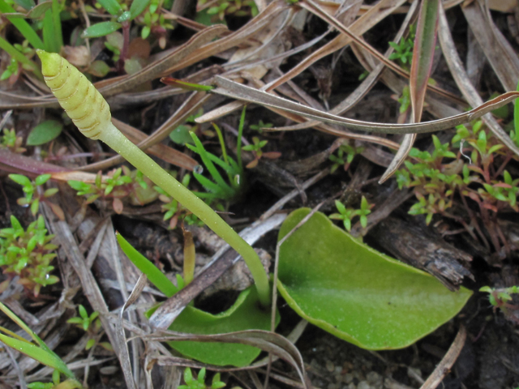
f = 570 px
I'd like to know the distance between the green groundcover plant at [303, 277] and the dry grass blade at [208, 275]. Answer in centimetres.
1.2
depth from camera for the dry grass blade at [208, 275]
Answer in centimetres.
6.8
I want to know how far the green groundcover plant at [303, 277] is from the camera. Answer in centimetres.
7.1
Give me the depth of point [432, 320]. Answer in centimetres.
6.4
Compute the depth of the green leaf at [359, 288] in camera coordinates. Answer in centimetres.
6.8
